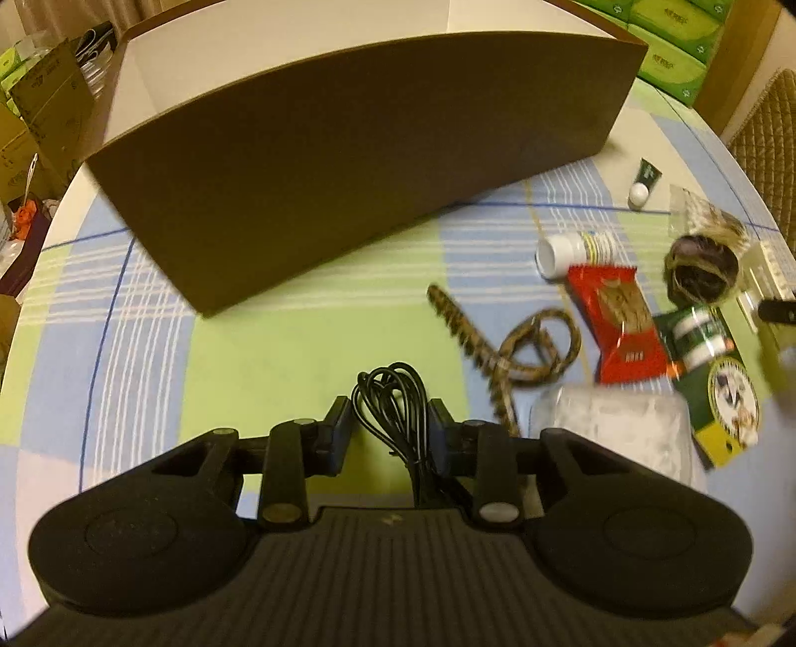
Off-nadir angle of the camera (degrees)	26
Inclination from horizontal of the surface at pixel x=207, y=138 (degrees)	90
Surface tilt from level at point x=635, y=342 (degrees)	34
